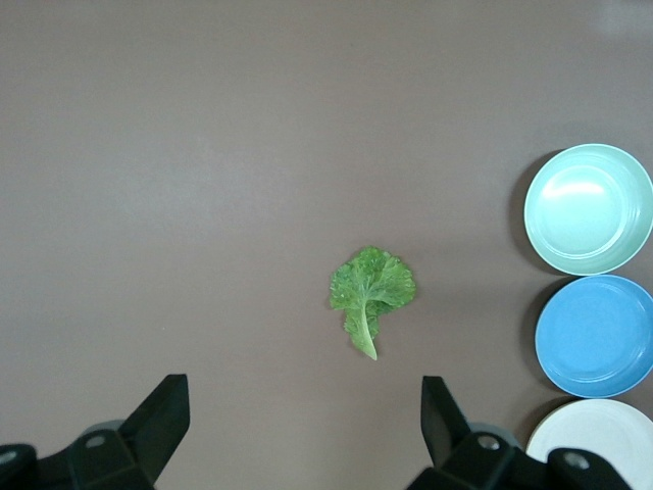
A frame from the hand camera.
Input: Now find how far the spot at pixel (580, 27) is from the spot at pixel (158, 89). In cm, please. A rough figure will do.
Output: 64 centimetres.
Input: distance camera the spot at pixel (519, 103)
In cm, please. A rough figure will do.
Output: 60 centimetres.
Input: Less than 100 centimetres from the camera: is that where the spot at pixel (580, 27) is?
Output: Yes.
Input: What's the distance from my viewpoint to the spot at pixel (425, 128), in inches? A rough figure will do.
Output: 24 inches.
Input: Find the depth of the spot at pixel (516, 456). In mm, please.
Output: 104 millimetres.
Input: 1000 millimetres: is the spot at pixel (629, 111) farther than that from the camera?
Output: No.
